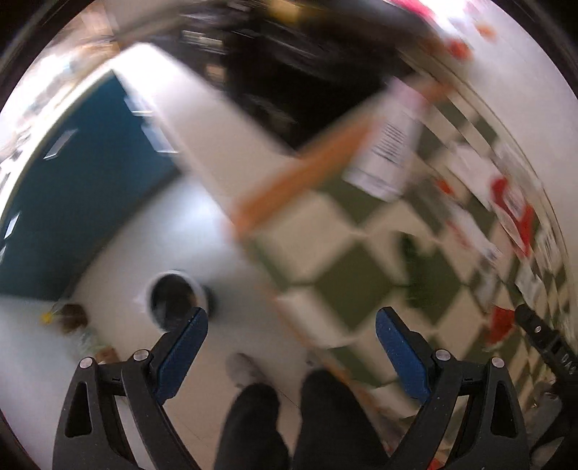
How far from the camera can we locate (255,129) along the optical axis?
0.269m

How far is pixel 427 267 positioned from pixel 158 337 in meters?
1.148

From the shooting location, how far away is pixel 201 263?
0.984 m

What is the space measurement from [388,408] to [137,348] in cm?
118.1

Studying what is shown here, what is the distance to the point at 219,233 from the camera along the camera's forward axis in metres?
1.018

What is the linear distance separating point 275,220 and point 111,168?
93.4 cm

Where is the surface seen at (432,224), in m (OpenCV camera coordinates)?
(0.191, -0.028, 0.253)

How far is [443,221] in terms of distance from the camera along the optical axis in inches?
10.03

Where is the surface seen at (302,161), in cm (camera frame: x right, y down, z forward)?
(1.5, -10.5, 26.1)

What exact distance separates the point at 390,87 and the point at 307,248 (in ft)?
1.148

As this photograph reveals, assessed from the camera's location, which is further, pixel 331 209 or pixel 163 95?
pixel 163 95

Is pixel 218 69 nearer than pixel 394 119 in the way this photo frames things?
No

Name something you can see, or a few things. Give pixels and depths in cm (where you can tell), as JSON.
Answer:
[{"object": "shoe", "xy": [244, 369], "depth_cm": 84.2}, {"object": "white liner", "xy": [177, 297], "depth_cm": 82.9}, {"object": "teal cabinet", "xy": [83, 195]}]

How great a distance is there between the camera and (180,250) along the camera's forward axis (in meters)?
0.989

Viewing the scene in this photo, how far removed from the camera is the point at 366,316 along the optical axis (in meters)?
0.227

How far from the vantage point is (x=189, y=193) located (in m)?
1.050

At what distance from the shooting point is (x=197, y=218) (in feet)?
3.366
